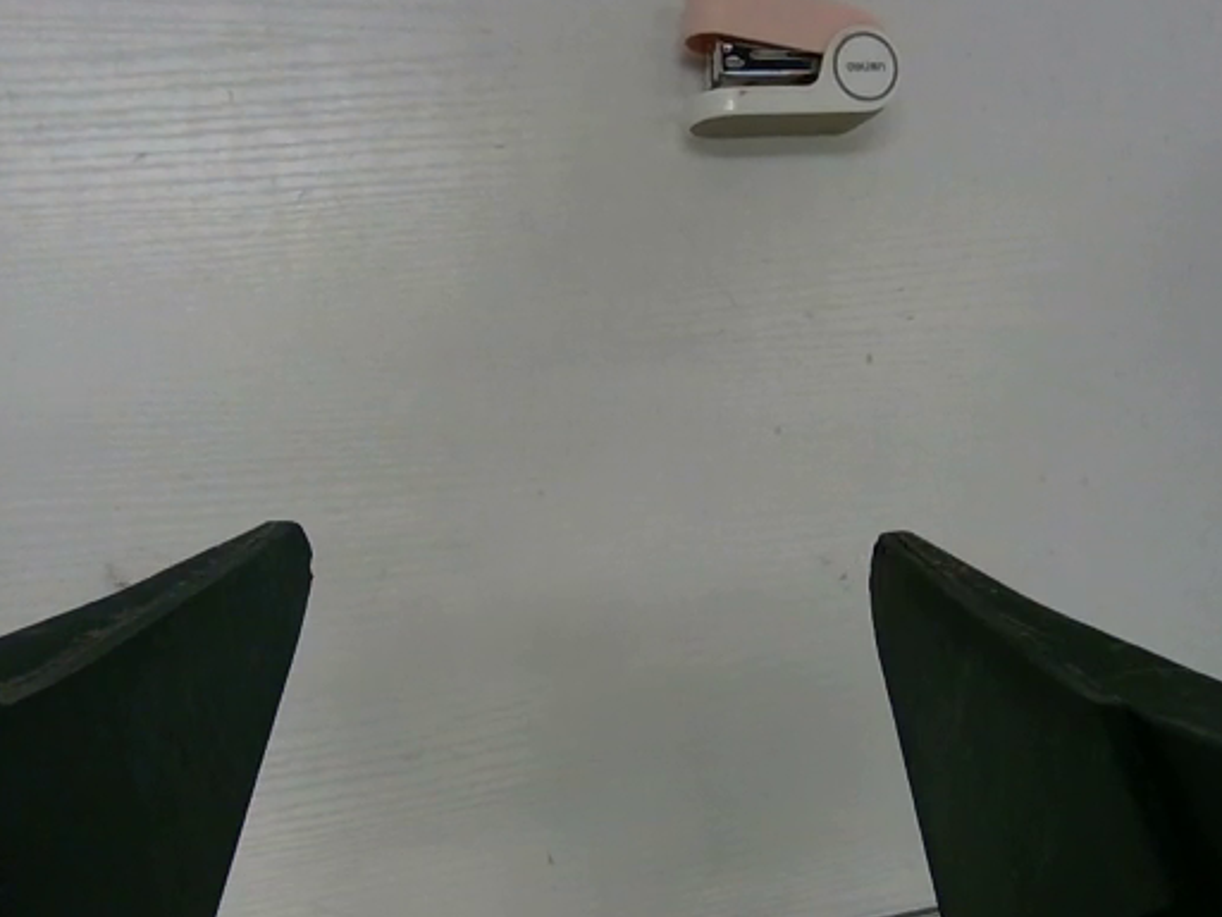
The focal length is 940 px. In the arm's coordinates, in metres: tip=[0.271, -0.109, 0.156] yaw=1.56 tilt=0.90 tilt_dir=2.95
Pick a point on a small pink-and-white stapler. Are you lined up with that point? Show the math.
Small pink-and-white stapler: pixel (784, 68)
Where the gripper would land if lowered vertically: (499, 489)
Offset right in the picture ≈ 0.083 m
Offset up in the picture ≈ 0.128 m
Picture right, in the arm's axes = (cos(yaw), sin(yaw)) = (cos(1.56), sin(1.56)) = (0.011, 1.000)
Picture up, in the arm's axes = (-sin(yaw), cos(yaw)) = (-1.000, 0.011)
Move = offset right × picture right + offset up × picture up = 0.083 × (0.011, 1.000) + 0.128 × (-1.000, 0.011) = (-0.127, 0.084) m
Goal = tip + move = (0.271, -0.109) + (-0.127, 0.084) = (0.144, -0.025) m
Length of the move = √((-0.127)² + 0.084²) = 0.152 m
Lined up (within 0.02 m)? 0.152 ≥ 0.02, so no
